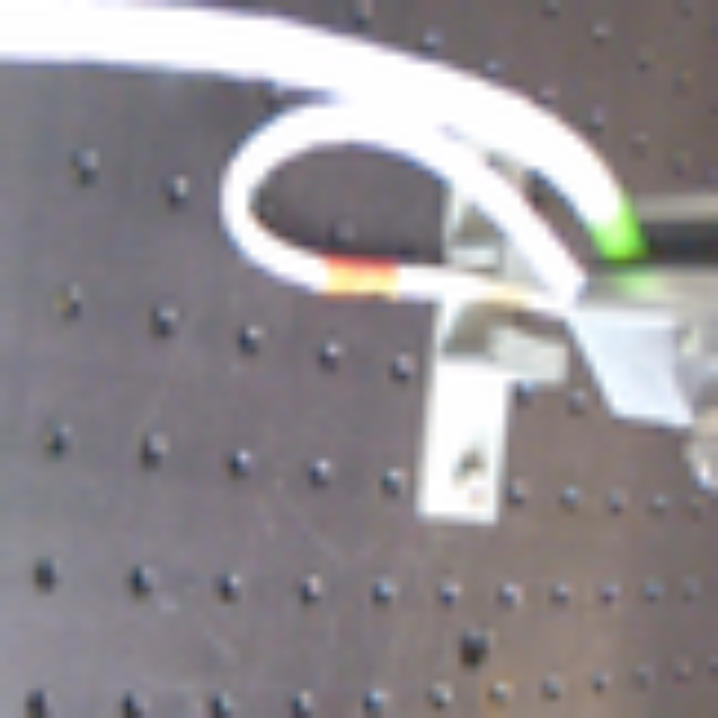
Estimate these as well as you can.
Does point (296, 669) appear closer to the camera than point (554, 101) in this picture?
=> yes
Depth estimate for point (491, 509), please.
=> about 286 mm
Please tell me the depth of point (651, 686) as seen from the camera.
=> about 338 mm
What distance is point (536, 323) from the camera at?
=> about 296 mm
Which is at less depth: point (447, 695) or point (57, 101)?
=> point (57, 101)
